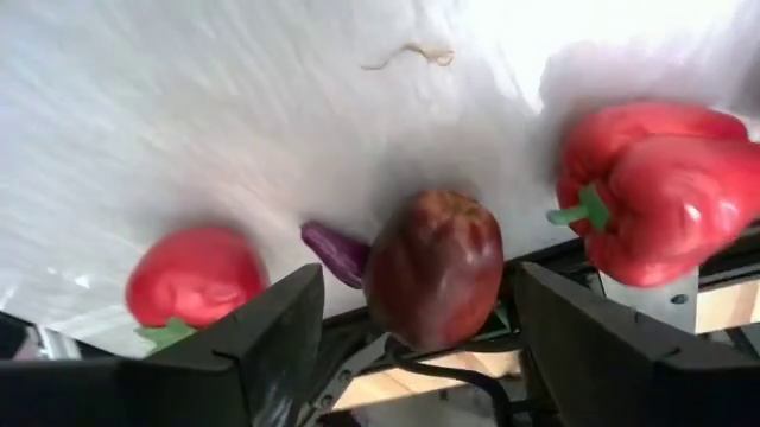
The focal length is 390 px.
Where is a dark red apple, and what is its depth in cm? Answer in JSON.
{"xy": [434, 267], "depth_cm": 16.2}
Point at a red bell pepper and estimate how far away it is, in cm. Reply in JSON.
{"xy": [647, 191], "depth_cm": 13.6}
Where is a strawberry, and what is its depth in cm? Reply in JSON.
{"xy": [192, 279], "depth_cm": 18.1}
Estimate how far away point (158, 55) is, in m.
0.149
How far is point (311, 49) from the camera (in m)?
0.148
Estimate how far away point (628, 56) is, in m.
0.155
